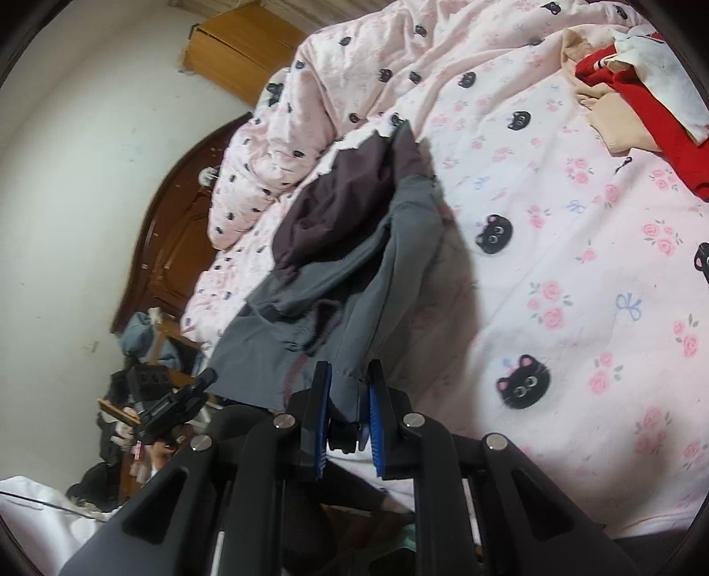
Input: how far is point [391, 187] from point [196, 246] in real life
Roughly is fine.
Output: Roughly 1515 mm.
Input: Could you estimate how much farther point [142, 343] is from the camera than point [526, 284]? Roughly is fine.
Output: 876 mm more distance.
Input: Say whether point [196, 246] is located less than 3000 mm from the camera that shot this.
Output: yes
Input: Is point [453, 356] located more distant from the camera compared to point [394, 355]?
Output: no
Input: Would point [391, 187] be farther from the viewpoint than point [422, 155]?
Output: no
